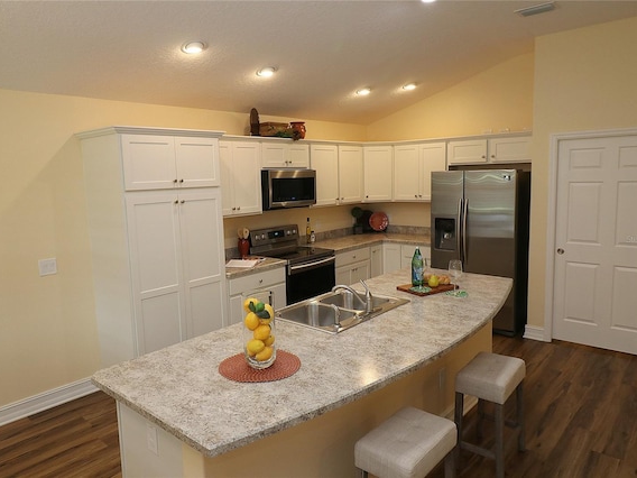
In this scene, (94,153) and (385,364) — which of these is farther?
(94,153)

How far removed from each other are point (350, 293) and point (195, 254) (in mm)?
1537

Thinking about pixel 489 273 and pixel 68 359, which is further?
pixel 489 273

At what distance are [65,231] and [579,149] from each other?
14.8 feet

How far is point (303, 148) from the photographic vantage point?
5.23 m

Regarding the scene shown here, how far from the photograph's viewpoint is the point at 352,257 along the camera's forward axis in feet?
18.3

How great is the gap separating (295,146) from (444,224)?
1854 mm

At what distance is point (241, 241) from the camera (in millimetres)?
4908

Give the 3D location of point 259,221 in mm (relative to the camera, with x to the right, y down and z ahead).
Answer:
(-655, -193, 5197)

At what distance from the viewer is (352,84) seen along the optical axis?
4893mm

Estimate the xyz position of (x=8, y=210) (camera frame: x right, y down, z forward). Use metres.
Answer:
(-2.23, -0.21, 3.32)

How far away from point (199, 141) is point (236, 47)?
0.80 meters

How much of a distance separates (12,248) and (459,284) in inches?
126

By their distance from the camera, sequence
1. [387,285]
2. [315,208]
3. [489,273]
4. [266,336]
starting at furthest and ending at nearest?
[315,208]
[489,273]
[387,285]
[266,336]

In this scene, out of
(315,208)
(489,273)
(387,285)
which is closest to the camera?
(387,285)

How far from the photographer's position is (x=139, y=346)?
3.55m

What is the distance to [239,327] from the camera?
2598mm

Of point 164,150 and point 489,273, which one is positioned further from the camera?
point 489,273

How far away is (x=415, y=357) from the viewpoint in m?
2.08

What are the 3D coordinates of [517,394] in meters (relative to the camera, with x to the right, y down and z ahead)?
(1.22, 0.95, 2.91)

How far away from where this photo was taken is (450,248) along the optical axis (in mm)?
5169

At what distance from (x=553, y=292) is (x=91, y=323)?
14.1 ft

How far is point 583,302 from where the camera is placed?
4563 millimetres
